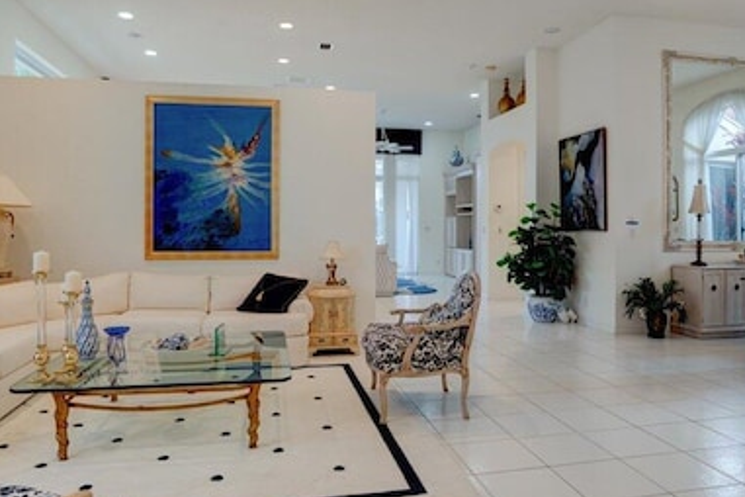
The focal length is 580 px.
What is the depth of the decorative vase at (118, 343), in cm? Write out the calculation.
Opposite edges: (117, 325), (117, 365)
True size ≈ 24.4 cm
Size in the image = 365 - 325 = 40 px
Distance = focal length · true size / size in the image = 580 · 24.4 / 40 = 353.8 cm
